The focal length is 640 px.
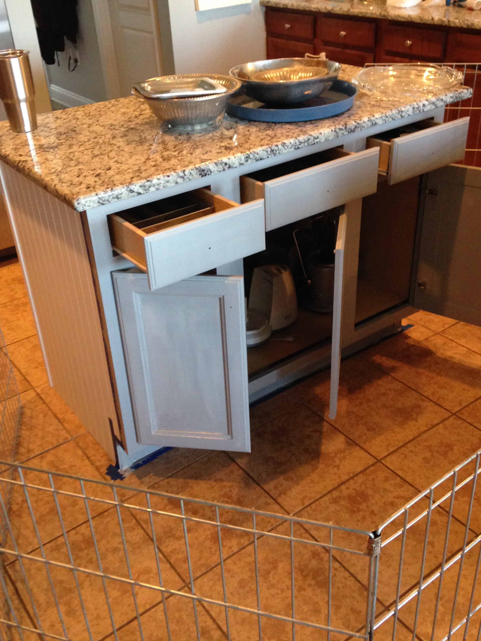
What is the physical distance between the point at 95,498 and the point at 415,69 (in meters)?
1.72

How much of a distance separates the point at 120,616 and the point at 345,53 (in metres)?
3.00

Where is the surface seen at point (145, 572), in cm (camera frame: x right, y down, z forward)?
(-22, 59, 150)

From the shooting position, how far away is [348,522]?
1.61 meters

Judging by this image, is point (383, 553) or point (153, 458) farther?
point (153, 458)

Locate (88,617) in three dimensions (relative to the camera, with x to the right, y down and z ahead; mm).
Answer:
(-333, 652, 1417)

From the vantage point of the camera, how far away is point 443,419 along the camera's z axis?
6.31ft

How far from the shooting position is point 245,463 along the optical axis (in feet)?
5.92

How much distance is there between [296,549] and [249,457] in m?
0.34

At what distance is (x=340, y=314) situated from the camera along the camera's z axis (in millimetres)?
1601

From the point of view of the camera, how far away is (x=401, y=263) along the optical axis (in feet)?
7.11

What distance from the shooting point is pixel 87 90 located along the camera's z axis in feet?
14.8

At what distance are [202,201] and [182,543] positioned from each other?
0.83 metres

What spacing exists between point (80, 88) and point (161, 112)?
3.40 meters

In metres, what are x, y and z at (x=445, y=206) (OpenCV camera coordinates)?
(0.63, -0.35, 1.97)

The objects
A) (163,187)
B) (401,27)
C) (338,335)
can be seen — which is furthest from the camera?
(401,27)

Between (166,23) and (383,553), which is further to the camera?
(166,23)

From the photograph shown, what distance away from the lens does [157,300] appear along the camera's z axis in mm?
1490

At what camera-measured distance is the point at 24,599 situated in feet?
4.76

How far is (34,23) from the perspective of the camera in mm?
2603

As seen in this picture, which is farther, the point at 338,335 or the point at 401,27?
the point at 401,27

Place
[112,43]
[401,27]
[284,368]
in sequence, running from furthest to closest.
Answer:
[112,43] > [401,27] > [284,368]

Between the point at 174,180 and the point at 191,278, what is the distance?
223mm
